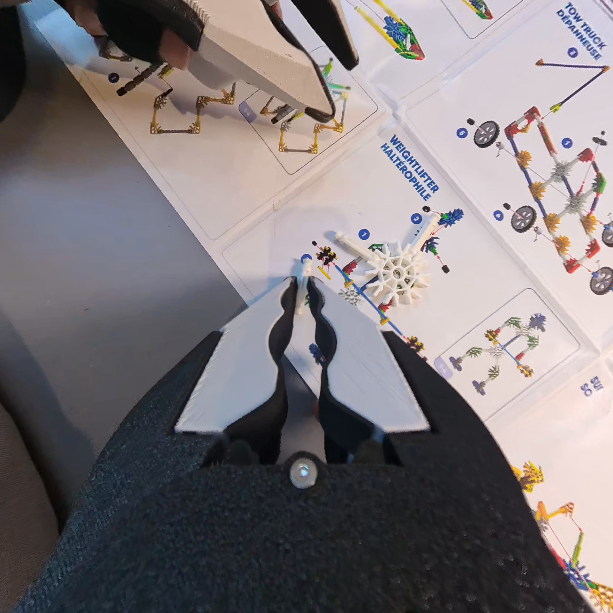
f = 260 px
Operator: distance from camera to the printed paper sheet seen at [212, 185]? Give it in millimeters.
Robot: 158 millimeters.
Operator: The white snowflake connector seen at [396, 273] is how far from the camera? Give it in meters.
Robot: 0.156 meters.
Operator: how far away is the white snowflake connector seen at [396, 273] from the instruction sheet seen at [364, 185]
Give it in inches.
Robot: 2.3 inches.
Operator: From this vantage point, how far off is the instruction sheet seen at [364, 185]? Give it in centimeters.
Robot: 15.9 centimeters.
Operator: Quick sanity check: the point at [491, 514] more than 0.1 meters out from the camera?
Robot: No.
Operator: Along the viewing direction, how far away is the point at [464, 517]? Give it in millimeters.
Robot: 46 millimeters.
